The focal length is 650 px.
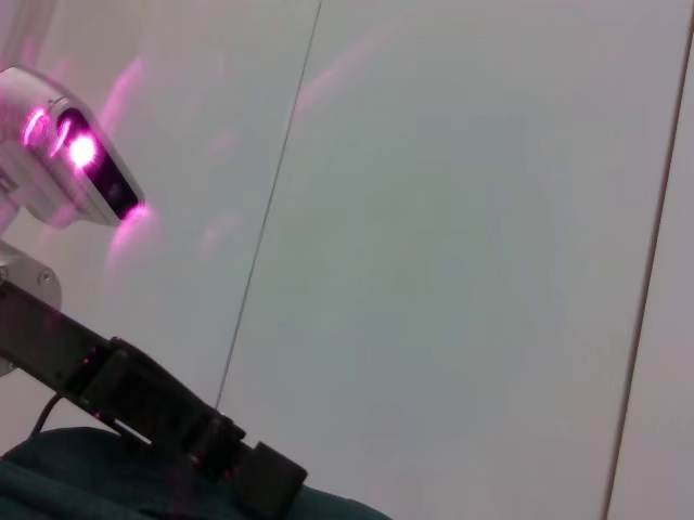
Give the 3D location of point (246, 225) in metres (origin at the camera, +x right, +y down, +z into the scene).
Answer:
(-0.103, -0.035, 0.626)

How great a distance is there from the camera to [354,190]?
555 mm

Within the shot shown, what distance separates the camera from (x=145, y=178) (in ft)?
2.437

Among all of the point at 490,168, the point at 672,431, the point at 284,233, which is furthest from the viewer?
the point at 284,233

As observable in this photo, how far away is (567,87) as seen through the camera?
45.6 centimetres

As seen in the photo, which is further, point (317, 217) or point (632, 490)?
point (317, 217)

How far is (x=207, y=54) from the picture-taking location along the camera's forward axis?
727 mm

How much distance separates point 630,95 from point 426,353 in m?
0.221

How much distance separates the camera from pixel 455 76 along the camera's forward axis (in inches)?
20.32

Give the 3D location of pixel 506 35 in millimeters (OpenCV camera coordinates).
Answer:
(114, -171, 496)

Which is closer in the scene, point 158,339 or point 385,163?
point 385,163

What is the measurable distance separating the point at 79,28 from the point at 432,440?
791 millimetres

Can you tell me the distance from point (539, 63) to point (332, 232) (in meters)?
0.210

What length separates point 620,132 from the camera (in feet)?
1.398

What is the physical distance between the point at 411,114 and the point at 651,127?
18.8 centimetres

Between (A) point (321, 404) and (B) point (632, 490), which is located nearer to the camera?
(B) point (632, 490)

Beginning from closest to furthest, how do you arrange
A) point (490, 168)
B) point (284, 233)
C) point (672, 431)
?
1. point (672, 431)
2. point (490, 168)
3. point (284, 233)

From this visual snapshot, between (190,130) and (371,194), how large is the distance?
271 mm

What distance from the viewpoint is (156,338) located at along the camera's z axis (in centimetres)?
66.8

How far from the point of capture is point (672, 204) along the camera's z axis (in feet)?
1.301

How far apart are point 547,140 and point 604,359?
6.09 inches

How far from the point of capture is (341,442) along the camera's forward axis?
1.673 feet

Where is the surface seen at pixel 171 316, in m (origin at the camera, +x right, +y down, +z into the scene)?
(-0.183, 0.055, 0.661)
